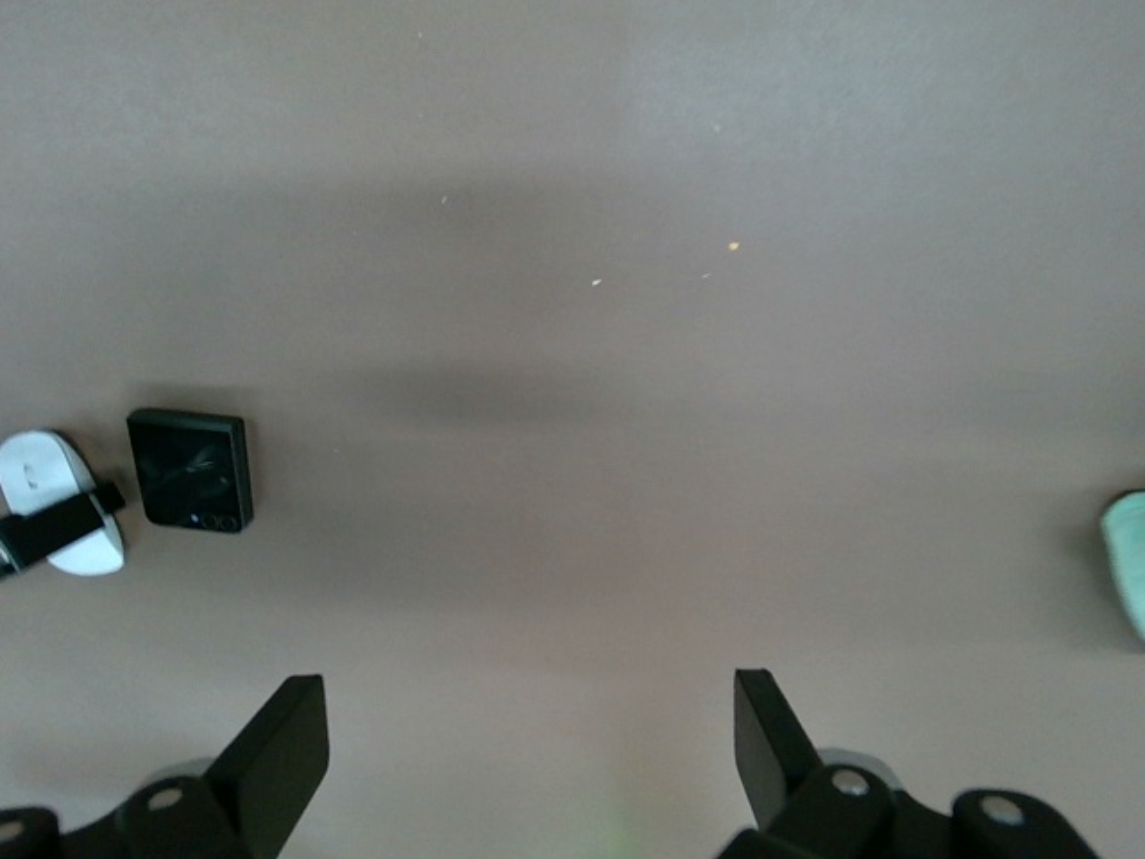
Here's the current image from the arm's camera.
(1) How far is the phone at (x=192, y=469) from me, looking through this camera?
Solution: Maybe 46.2 centimetres.
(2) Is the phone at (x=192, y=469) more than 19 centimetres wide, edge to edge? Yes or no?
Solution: No
